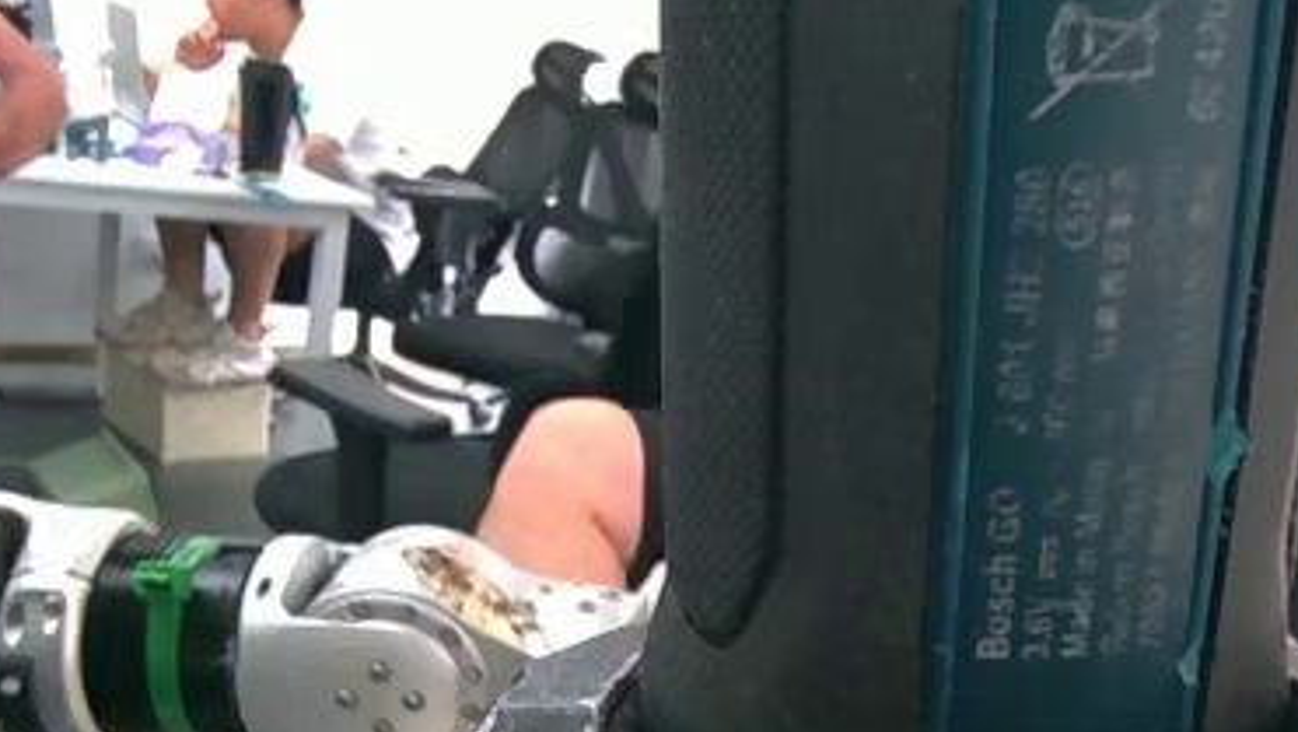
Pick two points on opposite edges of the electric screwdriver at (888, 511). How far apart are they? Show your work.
Real size ≈ 3.1 cm
Opposite edges: (669, 508), (1288, 519)
Size in the image = √((1288 − 669)² + (519 − 508)²) = 619 px
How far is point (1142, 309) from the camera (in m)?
0.06
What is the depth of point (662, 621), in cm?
7.7
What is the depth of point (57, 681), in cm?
34.0
